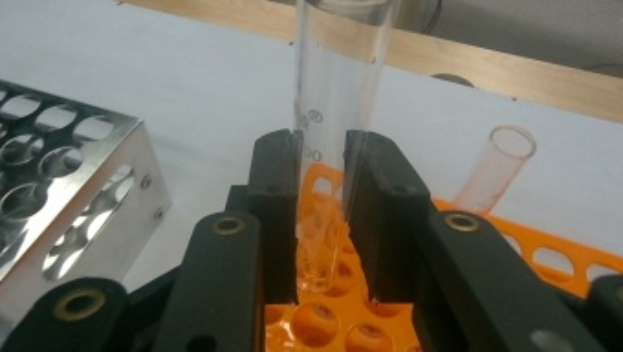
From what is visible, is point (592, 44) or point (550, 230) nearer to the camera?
point (550, 230)

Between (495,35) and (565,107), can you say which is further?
(495,35)

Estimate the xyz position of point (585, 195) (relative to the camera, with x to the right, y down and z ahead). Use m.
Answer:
(0.184, 0.013, 0.275)

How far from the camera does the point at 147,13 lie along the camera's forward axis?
15.78 inches

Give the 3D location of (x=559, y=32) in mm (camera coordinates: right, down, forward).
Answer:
(1061, -618, 1735)

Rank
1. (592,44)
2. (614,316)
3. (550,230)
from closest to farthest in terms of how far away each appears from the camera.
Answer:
(614,316), (550,230), (592,44)

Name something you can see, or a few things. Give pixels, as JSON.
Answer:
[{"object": "test tube", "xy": [336, 121]}]

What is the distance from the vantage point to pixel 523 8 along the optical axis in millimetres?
1856

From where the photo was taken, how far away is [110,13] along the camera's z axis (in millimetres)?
398

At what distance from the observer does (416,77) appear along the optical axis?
1.144 feet

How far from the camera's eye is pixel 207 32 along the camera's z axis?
382mm

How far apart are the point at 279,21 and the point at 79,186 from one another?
0.330 meters

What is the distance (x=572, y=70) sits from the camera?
403 millimetres

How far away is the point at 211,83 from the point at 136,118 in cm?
14.3

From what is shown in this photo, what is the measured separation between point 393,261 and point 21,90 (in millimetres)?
225

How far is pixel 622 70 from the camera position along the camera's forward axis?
5.176ft

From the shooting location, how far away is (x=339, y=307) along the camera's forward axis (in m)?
0.168

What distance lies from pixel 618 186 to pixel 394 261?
0.922ft
